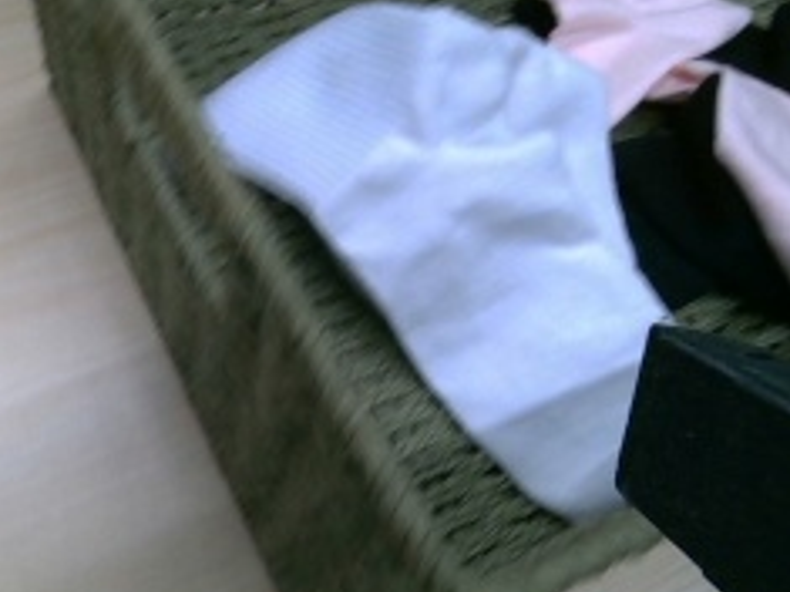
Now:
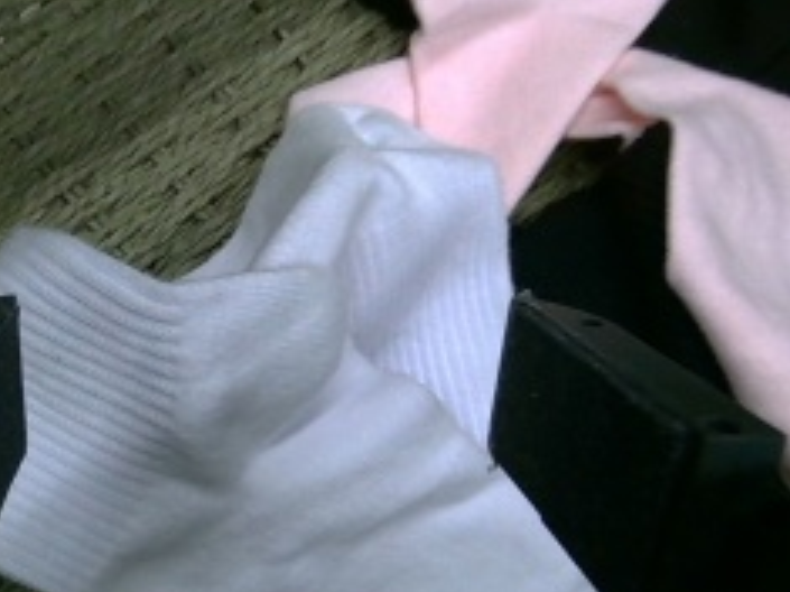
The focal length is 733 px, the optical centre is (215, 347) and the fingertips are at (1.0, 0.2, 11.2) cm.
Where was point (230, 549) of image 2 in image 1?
[422, 196]
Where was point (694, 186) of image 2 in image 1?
[735, 107]
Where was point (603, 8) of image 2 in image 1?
[680, 34]
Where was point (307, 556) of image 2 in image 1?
[467, 224]
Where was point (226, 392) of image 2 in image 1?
[443, 81]
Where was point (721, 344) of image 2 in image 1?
[748, 186]
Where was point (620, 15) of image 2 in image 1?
[691, 39]
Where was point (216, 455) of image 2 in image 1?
[429, 124]
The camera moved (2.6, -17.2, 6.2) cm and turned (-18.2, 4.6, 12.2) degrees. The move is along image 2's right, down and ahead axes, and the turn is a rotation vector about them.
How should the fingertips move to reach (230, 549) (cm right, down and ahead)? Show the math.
Match in image 1: (422, 196)
Lens distortion: small
Without the rotation = (422, 196) rotated by (18.2, -4.6, -12.2) degrees = (316, -108)
Shift in y = -108 - 549 = -657 px
Pixels from centre = -108 - 347 = -455 px
Depth = (focal length × move down - pixels from centre × move ahead) / shift = (733 × (-17.2) - (-455) × 6.2) / (-657) = (-12607.6 - (-2821)) / (-657) = -9786.6 / (-657) = 14.9 cm
Right of the camera = (x - centre x) × depth / focal length = (230 - 215) × 14.9 / 733 = 0.3 cm
Down from the camera = (y - centre y) × depth / focal length = (549 - 347) × 14.9 / 733 = 4.1 cm
From the fingertips = (right, down, depth) - fingertips = (0.3, 4.1, 14.9) - (1.0, 0.2, 11.2) = (-0.7, 3.9, 3.7) cm
Between the fingers? no
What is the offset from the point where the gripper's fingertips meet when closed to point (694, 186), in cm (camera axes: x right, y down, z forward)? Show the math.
Match in image 1: (735, 107)
Lens distortion: small
Without the rotation = (735, 107) rotated by (18.2, -4.6, -12.2) degrees = (647, -291)
Shift in y = -291 - 186 = -477 px
Pixels from centre = -291 - 347 = -638 px
Depth = (focal length × move down - pixels from centre × move ahead) / shift = (733 × (-17.2) - (-638) × 6.2) / (-477) = (-12607.6 - (-3955.6)) / (-477) = -8652 / (-477) = 18.1 cm
Right of the camera ≈ 12.0 cm
Down from the camera ≈ -4.0 cm
From the fingertips = (right, down, depth) - fingertips = (12.0, -4.0, 18.1) - (1.0, 0.2, 11.2) = (11.0, -4.2, 6.9) cm
Between the fingers? no
